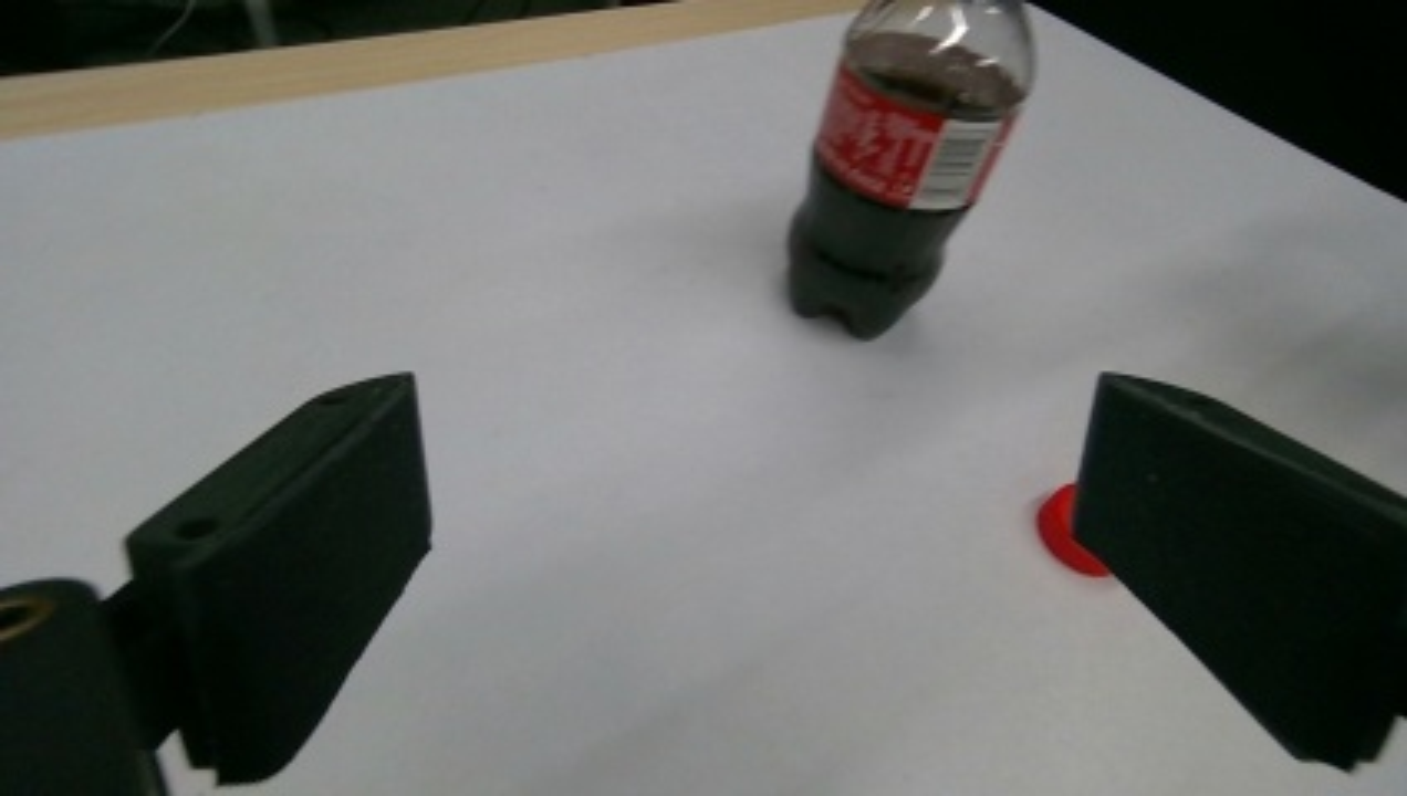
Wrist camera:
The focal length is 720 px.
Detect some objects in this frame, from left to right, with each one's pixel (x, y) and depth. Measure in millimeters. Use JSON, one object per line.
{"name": "cola bottle", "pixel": [924, 101], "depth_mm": 216}
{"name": "red bottle cap", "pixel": [1053, 522], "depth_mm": 239}

